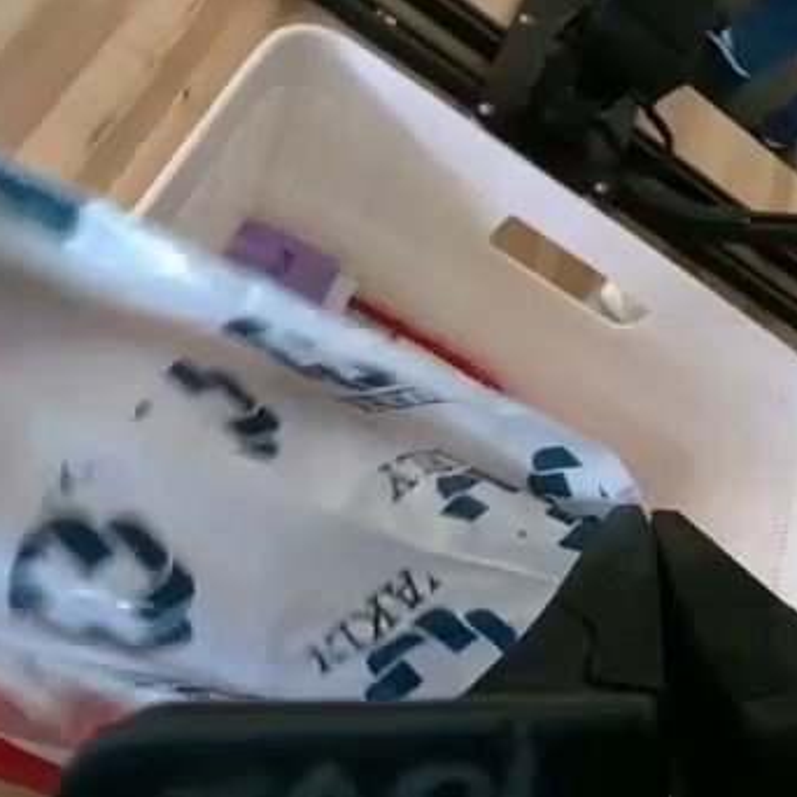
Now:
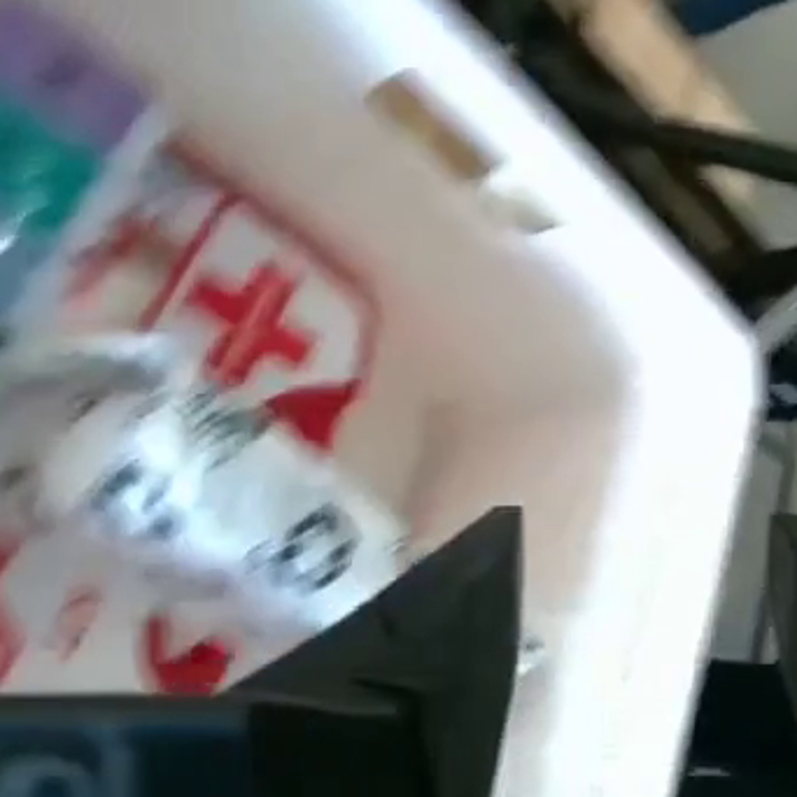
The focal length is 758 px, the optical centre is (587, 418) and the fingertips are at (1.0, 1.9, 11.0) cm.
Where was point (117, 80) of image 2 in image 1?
[324, 256]
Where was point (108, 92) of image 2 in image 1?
[315, 266]
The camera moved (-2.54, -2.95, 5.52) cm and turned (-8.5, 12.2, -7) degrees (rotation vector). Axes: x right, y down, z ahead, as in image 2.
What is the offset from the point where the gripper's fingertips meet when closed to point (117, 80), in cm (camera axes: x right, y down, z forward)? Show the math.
Same point in image 1: (324, 256)
Lens distortion: small, but the point shifts too little to triangulate reliably
Depth ≈ 25.6 cm
Right of the camera ≈ -16.1 cm
Down from the camera ≈ -11.6 cm
From the fingertips = (right, down, depth) - fingertips = (-16.1, -11.6, 25.6) - (1.0, 1.9, 11.0) = (-17.1, -13.5, 14.6) cm
Would the fingertips close on that exact spot? no
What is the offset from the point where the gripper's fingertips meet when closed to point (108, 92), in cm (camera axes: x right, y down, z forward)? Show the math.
Same point in image 1: (315, 266)
Lens distortion: small, but the point shifts too little to triangulate reliably
Depth ≈ 25.4 cm
Right of the camera ≈ -16.3 cm
Down from the camera ≈ -11.1 cm
From the fingertips = (right, down, depth) - fingertips = (-16.3, -11.1, 25.4) - (1.0, 1.9, 11.0) = (-17.3, -13.0, 14.4) cm
Would the fingertips close on that exact spot? no
